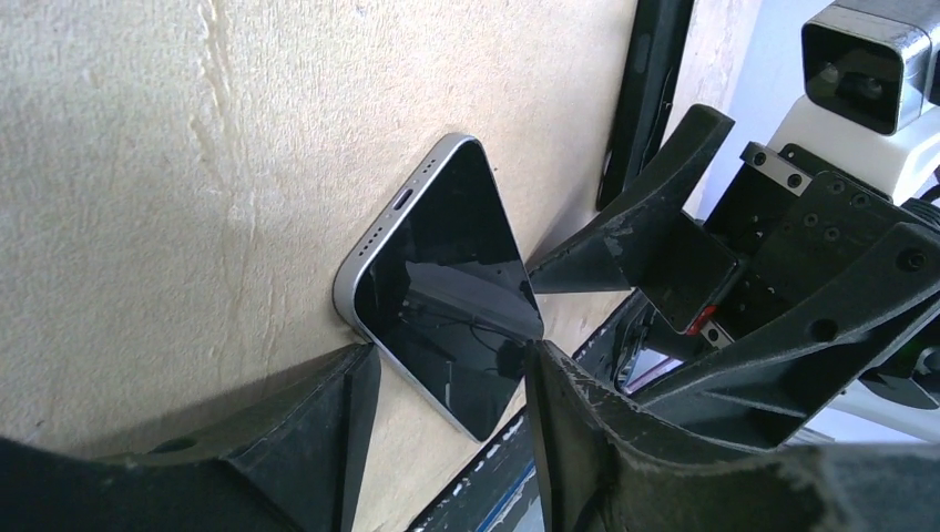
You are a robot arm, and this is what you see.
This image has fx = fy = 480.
How far past the fingertips, in the pointing direction, is the phone at pixel (432, 288)?
=> Roughly 2.1 cm
How far must the arm move sideways so the gripper is aligned with the phone at pixel (432, 288)?
=> Left 0.7 cm
